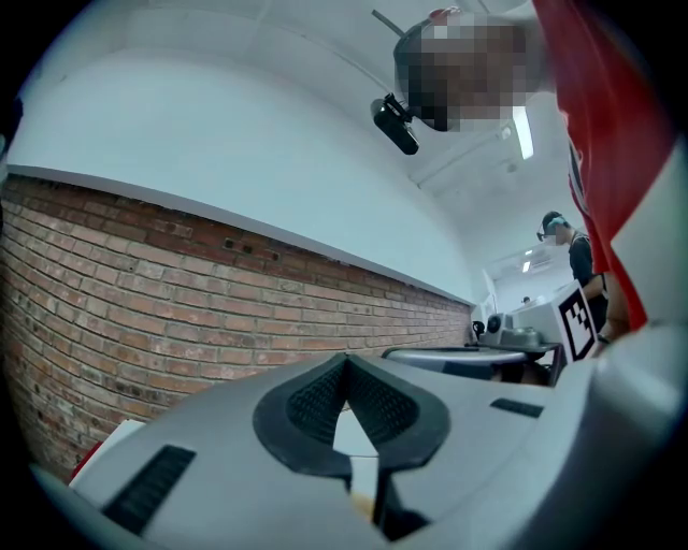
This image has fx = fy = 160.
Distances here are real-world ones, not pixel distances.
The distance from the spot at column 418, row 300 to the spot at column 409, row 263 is 41 centimeters.
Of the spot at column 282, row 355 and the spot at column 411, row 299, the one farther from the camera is the spot at column 411, row 299.
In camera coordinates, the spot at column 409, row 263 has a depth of 112 centimeters.
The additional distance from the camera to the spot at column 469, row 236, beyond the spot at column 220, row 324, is 242 centimeters.
